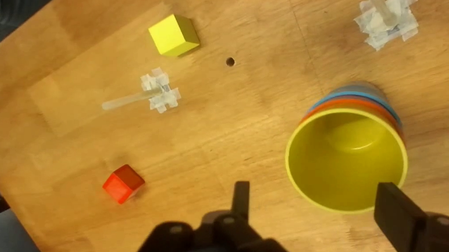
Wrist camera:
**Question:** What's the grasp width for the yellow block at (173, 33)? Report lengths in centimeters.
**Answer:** ~4.3 cm

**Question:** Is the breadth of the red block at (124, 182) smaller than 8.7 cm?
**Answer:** yes

